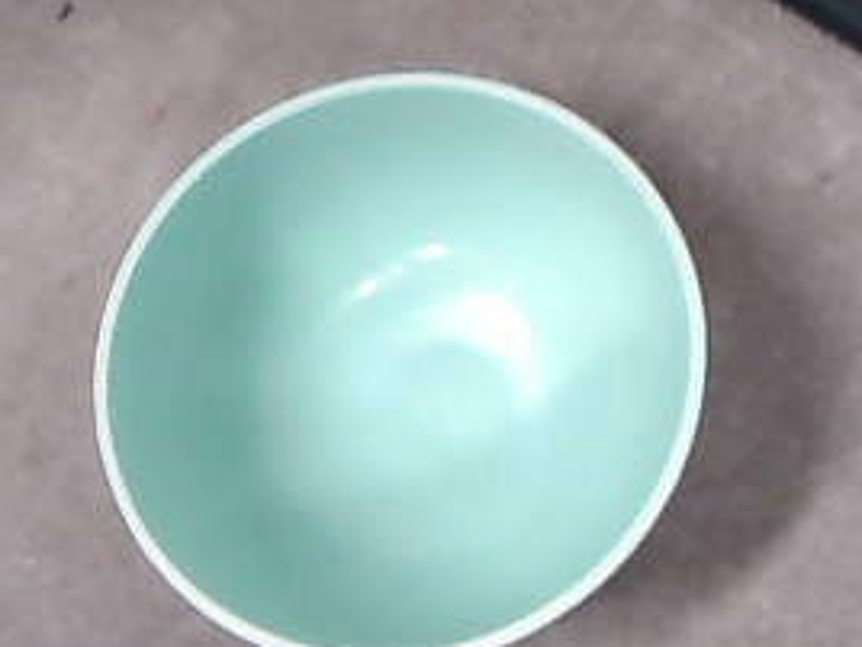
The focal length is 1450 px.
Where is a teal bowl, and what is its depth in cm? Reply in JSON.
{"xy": [400, 342], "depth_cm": 33.4}
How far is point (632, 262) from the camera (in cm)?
28.8
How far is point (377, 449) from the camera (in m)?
0.329
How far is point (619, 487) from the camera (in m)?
0.275
